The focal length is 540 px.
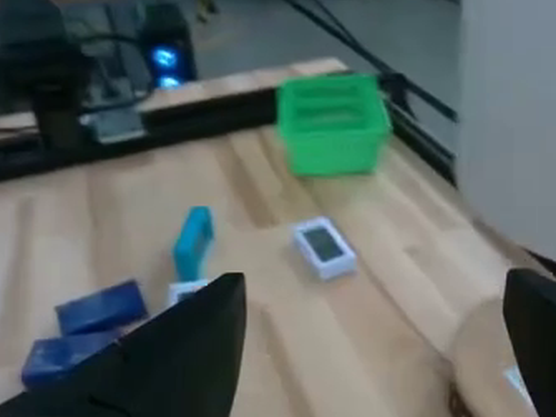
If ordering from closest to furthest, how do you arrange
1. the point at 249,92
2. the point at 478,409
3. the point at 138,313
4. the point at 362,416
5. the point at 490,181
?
1. the point at 490,181
2. the point at 478,409
3. the point at 362,416
4. the point at 138,313
5. the point at 249,92

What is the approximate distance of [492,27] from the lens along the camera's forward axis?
7.24 inches

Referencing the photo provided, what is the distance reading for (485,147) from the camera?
0.209 metres

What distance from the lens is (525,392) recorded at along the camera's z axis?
0.991 ft

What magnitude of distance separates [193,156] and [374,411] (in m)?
0.385

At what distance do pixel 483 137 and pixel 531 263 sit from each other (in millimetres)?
277

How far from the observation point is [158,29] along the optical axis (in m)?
2.286

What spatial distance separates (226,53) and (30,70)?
2786 mm

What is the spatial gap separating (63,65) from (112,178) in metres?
0.125

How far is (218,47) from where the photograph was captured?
10.951 ft

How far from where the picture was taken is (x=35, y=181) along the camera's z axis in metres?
0.622

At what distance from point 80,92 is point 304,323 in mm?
374

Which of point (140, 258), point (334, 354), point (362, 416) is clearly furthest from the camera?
point (140, 258)

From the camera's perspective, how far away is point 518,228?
204 mm

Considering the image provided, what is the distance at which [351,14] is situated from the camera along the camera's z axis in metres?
3.742

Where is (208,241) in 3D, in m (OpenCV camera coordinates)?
(-0.061, 0.030, 0.497)

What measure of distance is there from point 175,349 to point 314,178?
510mm

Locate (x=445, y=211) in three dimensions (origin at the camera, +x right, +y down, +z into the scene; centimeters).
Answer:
(16.3, 0.3, 50.9)

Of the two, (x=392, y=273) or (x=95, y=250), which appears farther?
(x=95, y=250)

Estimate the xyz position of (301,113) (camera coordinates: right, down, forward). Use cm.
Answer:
(3.0, -11.7, 67.1)

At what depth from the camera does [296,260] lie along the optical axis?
47.3 centimetres

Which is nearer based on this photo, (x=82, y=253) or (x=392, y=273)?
(x=392, y=273)
